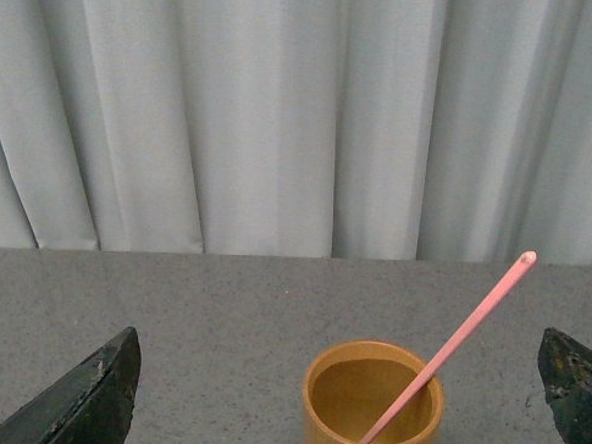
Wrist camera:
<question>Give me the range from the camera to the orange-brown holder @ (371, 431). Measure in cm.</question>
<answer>30.6 centimetres</answer>
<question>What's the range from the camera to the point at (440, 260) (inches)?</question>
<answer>26.8 inches</answer>
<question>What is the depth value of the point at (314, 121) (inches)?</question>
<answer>21.7 inches</answer>
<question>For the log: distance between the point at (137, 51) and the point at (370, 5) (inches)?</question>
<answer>9.9 inches</answer>
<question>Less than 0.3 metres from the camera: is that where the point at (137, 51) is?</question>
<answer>nope</answer>
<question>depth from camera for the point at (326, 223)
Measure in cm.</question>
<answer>62.8 centimetres</answer>
